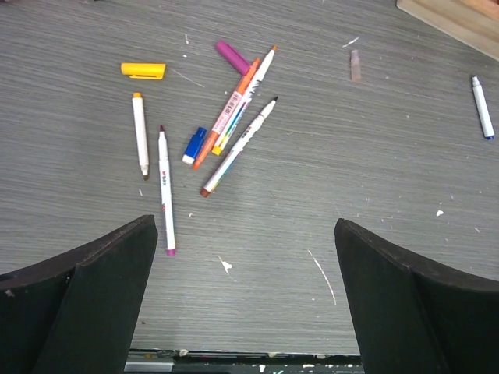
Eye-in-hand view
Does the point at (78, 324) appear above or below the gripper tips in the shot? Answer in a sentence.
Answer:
In the shot, the point at (78, 324) is below the gripper tips.
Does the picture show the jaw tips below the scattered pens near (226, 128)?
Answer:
Yes.
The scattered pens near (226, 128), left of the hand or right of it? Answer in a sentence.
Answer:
The side of the gripper that the scattered pens near (226, 128) is on is the left.
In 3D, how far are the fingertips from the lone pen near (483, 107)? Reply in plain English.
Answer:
Straight-line range from the fingertips to the lone pen near (483, 107): 40.1 centimetres.
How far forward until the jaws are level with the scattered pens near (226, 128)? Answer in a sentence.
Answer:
Along the tool axis, the scattered pens near (226, 128) sit beyond the tool tip by 17.0 centimetres.
